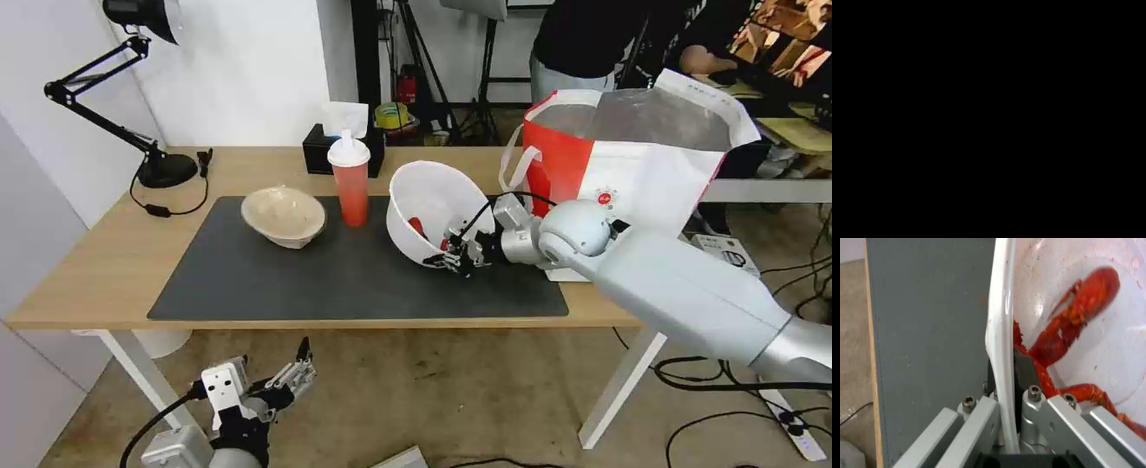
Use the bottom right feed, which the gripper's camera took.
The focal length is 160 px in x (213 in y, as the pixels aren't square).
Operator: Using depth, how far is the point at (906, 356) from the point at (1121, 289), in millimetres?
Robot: 228 millimetres or so.
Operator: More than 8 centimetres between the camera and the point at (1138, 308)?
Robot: Yep.
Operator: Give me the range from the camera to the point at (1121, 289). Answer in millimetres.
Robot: 157 millimetres from the camera.
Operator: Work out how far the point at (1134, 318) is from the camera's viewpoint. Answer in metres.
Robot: I'd estimate 0.157 metres.
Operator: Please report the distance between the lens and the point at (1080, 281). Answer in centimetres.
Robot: It's roughly 15.5 centimetres from the lens.
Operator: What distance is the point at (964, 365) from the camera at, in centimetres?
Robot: That's 16.6 centimetres.
